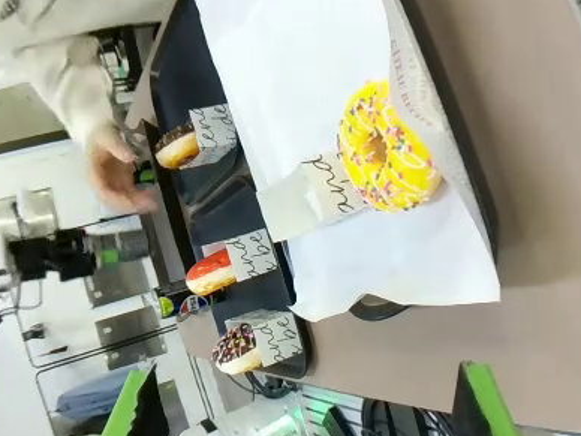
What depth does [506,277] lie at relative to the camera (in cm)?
35.3

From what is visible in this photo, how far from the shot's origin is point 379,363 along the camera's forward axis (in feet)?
1.715

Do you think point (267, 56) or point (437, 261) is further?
point (267, 56)

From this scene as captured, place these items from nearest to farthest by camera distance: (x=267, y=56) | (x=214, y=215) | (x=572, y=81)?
(x=572, y=81)
(x=267, y=56)
(x=214, y=215)

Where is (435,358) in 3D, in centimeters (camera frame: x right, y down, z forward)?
(12.4, 12.0, 44.6)

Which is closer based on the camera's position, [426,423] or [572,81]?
[572,81]

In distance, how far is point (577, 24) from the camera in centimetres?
25.8

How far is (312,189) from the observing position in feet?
1.406

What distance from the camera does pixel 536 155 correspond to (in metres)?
0.308

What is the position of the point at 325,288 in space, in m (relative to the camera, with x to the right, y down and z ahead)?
(0.033, 0.066, 0.513)

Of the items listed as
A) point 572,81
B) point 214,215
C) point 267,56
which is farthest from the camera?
point 214,215

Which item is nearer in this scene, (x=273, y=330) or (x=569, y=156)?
(x=569, y=156)

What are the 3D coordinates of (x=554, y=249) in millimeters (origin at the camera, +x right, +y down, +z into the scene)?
(163, 19, 311)

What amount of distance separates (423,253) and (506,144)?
0.098 meters

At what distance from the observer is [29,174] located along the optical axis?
3.205 m

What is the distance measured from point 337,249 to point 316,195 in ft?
0.250

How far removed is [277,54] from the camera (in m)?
0.524

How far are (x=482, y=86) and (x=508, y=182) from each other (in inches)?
2.52

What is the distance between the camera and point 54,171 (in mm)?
3267

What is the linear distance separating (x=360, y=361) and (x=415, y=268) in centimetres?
20.7

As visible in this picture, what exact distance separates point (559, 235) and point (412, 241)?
4.42 inches

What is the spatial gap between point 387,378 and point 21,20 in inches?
27.43

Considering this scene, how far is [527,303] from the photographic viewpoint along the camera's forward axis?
0.340m
